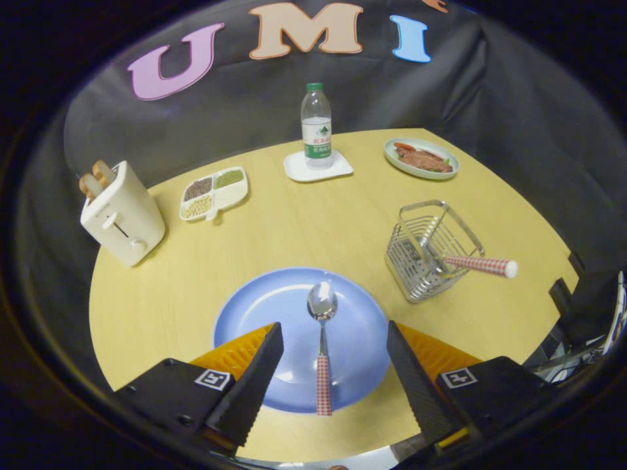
- Locate a pale wooden desk with one point.
- 191,287
- checking depth order, point 467,296 or point 225,380 nearer the camera?
- point 225,380
